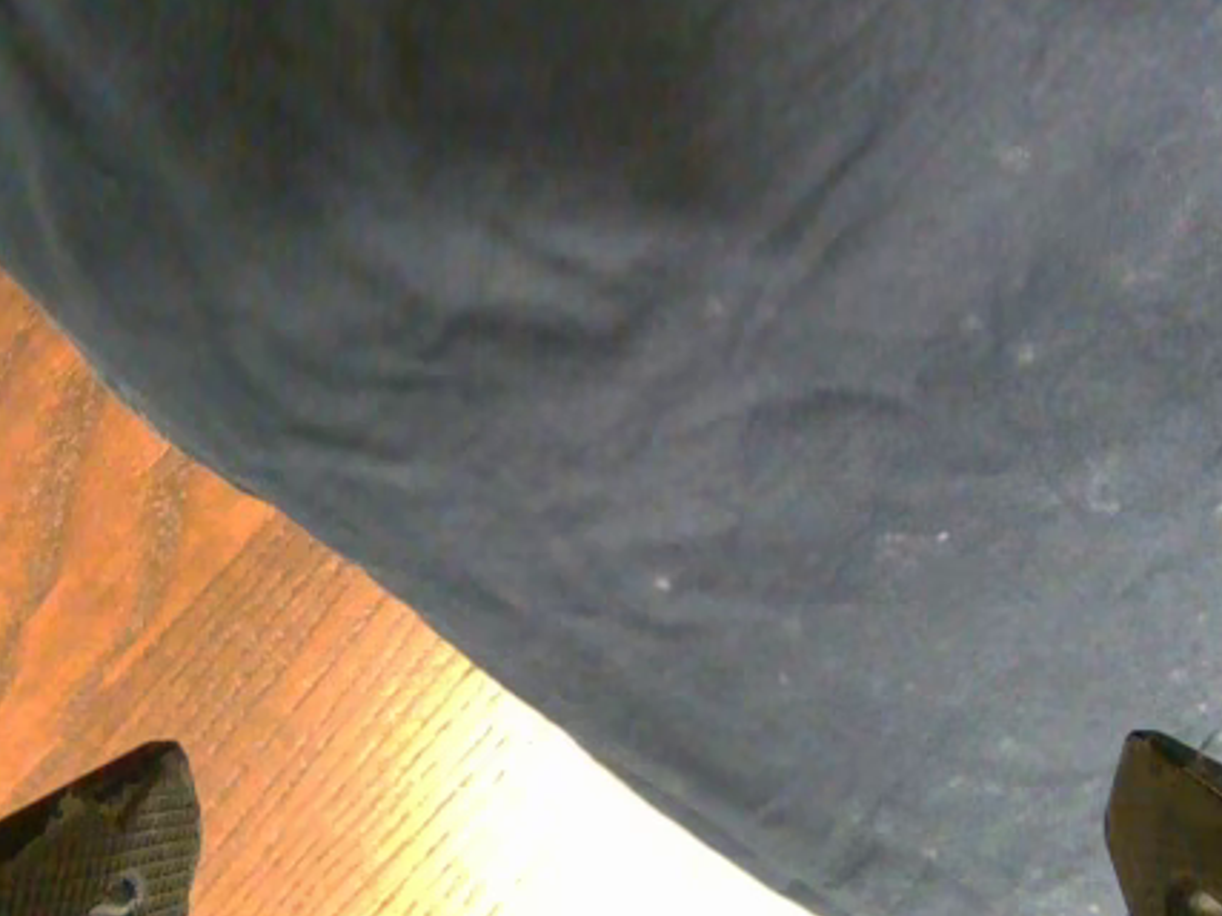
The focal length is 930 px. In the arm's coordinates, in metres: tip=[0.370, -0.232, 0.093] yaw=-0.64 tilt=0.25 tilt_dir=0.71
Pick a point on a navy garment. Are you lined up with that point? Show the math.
Navy garment: pixel (891, 344)
Where the gripper would land: (620, 558)
Offset right in the picture ≈ 0.053 m
Offset up in the picture ≈ 0.043 m
Picture right, in the arm's axes = (cos(yaw), sin(yaw)) = (cos(-0.64), sin(-0.64)) = (0.802, -0.597)
Picture up, in the arm's axes = (-sin(yaw), cos(yaw)) = (0.597, 0.802)
Move = offset right × picture right + offset up × picture up = 0.053 × (0.802, -0.597) + 0.043 × (0.597, 0.802) = (0.068, 0.003) m
Target = tip + move = (0.370, -0.232) + (0.068, 0.003) = (0.438, -0.229) m
Length of the move = √(0.068² + 0.003²) = 0.068 m
Lined up (within 0.02 m)? 0.068 ≥ 0.02, so no
